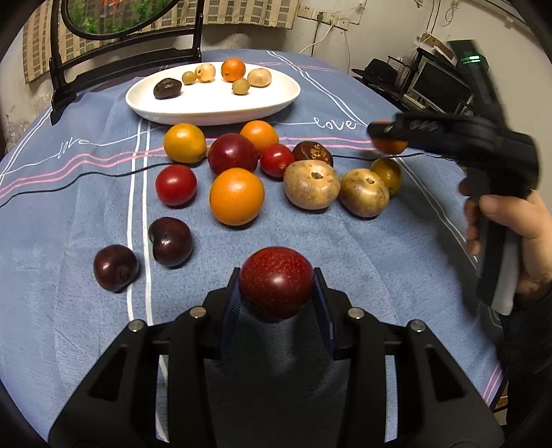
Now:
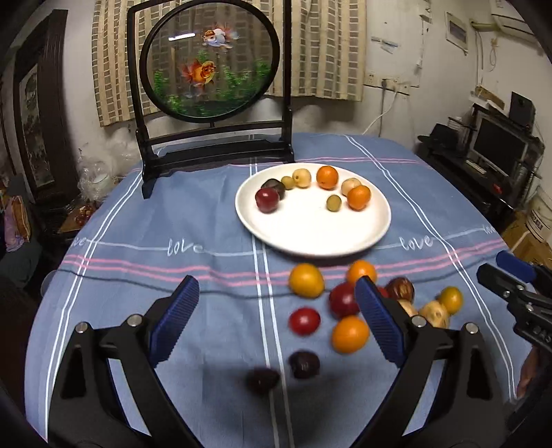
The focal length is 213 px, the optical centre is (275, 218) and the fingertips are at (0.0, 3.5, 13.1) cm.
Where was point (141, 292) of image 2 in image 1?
[29, 197]
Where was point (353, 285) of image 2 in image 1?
[241, 138]
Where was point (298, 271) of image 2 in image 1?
[174, 130]
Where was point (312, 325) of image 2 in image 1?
[183, 188]
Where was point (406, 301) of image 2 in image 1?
[318, 160]
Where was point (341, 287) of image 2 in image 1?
[224, 139]
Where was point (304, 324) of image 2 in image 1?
[171, 185]
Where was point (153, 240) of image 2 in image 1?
[49, 152]
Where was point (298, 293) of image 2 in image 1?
[174, 157]
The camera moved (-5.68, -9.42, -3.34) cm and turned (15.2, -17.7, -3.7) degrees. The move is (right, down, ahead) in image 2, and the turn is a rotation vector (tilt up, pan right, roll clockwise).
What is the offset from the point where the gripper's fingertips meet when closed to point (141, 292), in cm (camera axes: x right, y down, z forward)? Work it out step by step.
Same point in image 1: (29, 197)
Lens distortion: too large to triangulate
Depth by eye: about 22.4 cm
Right of the camera: about -17.4 cm
Down from the camera: about 9.6 cm
From the fingertips = (right, down, depth) - fingertips = (-17.4, 9.6, 22.4) - (0.0, 3.5, 13.1) = (-17.4, 6.1, 9.3) cm
Would closing now pinch that exact spot? no
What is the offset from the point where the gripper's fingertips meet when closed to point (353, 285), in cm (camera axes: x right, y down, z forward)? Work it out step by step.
Same point in image 1: (241, 138)
Lens distortion: too large to triangulate
Depth by eye: about 20.9 cm
Right of the camera: about 8.4 cm
Down from the camera: about 7.2 cm
From the fingertips = (right, down, depth) - fingertips = (8.4, 7.2, 20.9) - (0.0, 3.5, 13.1) = (8.4, 3.7, 7.8) cm
Would closing now pinch that exact spot? no
